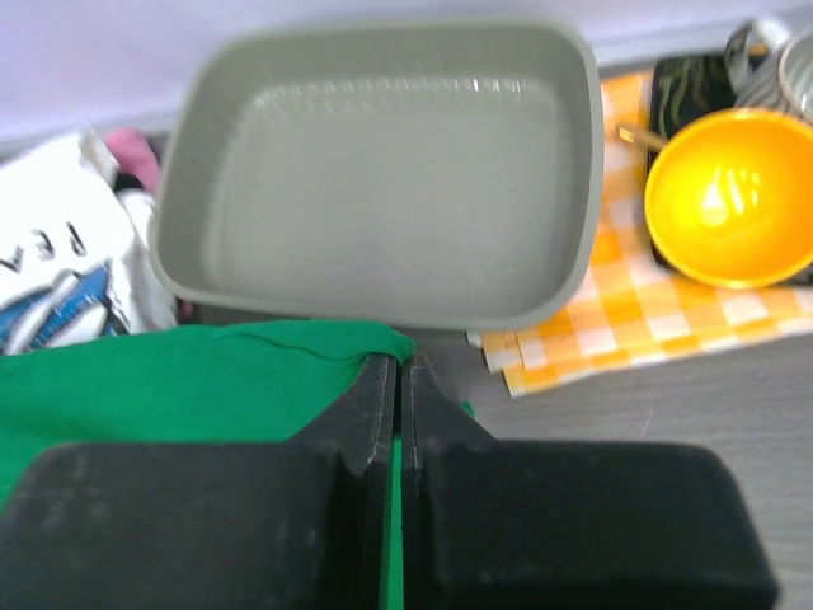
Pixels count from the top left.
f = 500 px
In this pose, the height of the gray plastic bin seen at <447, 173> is 7.2 centimetres.
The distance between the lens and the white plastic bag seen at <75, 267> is 40.0 centimetres.
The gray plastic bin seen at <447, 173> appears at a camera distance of 43.2 centimetres.
